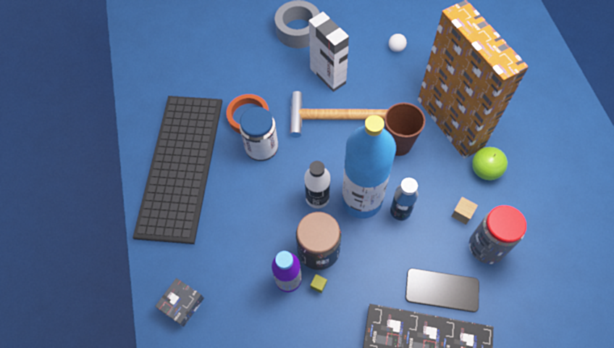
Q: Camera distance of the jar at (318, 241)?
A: 39.3 in
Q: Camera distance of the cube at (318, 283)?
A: 41.4 in
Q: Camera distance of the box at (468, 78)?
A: 40.4 in
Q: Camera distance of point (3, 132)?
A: 80.9 in
